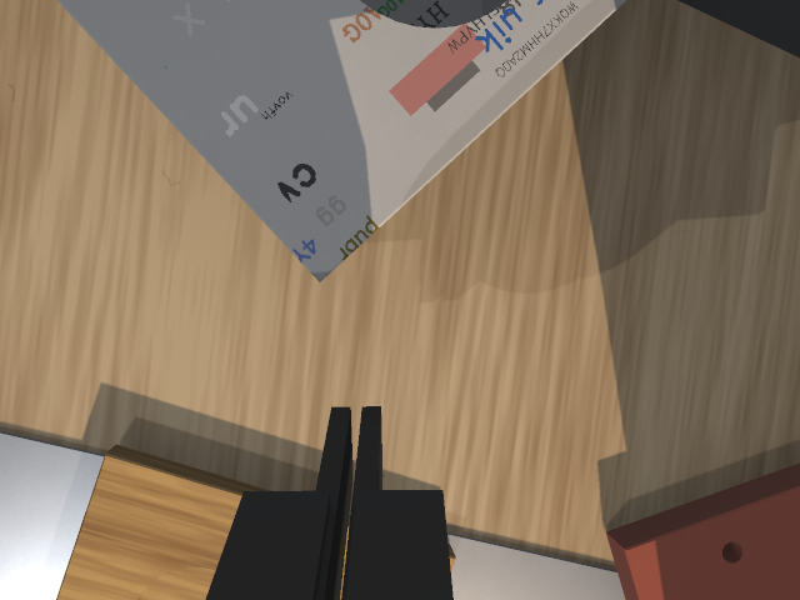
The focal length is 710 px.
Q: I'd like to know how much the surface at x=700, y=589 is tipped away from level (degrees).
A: 0
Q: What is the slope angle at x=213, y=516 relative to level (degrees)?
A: 0
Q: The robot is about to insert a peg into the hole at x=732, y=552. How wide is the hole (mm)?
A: 6
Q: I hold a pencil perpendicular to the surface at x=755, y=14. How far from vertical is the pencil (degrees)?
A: 61
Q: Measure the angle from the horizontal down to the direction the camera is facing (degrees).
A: 83
